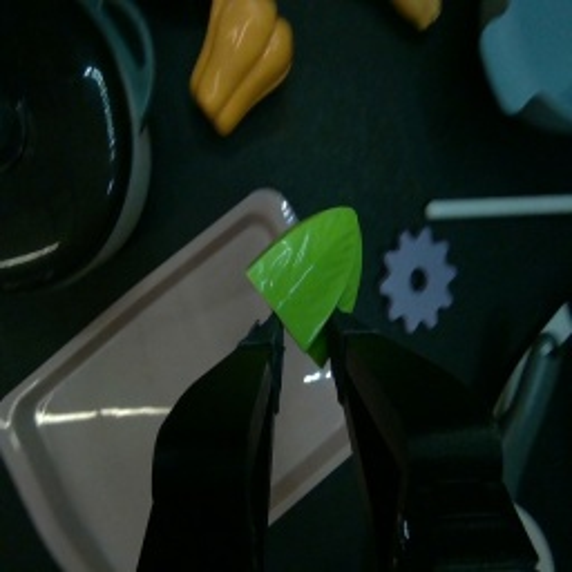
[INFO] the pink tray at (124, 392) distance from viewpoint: 9 inches.
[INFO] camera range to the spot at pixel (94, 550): 9 inches.
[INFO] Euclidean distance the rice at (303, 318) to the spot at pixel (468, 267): Rice not visible.
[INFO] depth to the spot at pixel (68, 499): 8 inches.
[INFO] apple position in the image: Apple not found.
